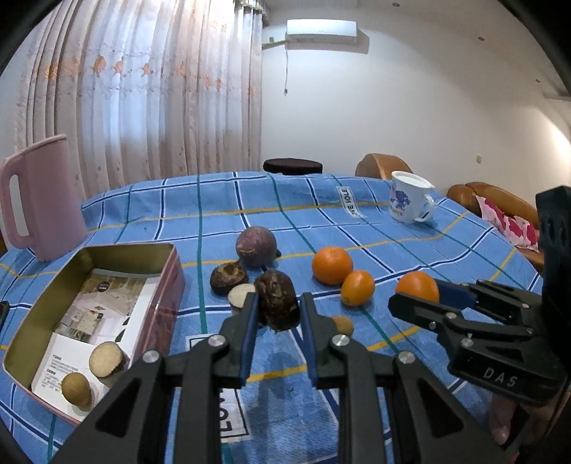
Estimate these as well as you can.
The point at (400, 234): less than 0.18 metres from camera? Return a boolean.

false

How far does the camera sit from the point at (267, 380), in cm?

13.8

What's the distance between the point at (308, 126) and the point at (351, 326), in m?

2.585

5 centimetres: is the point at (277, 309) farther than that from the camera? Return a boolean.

true

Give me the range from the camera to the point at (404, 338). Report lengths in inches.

6.6

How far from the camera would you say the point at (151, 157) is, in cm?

107.7

